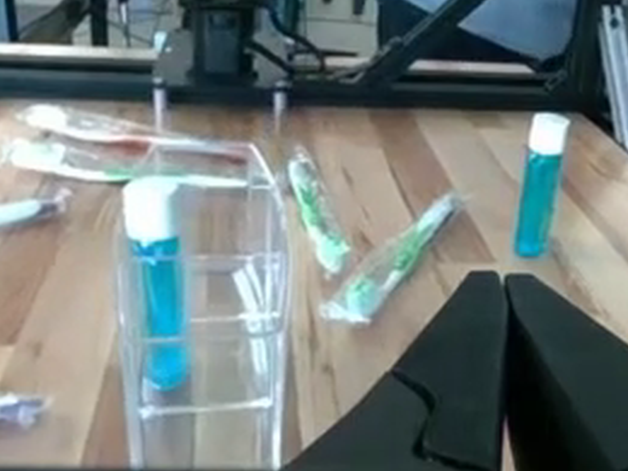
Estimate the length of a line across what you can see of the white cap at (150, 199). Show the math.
Physical size ≈ 3.1 cm
Edge pixels: (150, 177), (150, 242)
Apparent size = 242 - 177 = 65 px
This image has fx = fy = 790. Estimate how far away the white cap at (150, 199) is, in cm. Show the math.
Distance from the camera = focal length * physical size / apparent size = 790 * 3.1 / 65 = 37.7 cm
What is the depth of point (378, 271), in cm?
52.1
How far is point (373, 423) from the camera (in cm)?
6.4
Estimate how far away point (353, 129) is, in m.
0.777
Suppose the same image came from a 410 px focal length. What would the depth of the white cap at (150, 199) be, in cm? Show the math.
Distance from the camera = focal length * physical size / apparent size = 410 * 3.1 / 65 = 19.6 cm
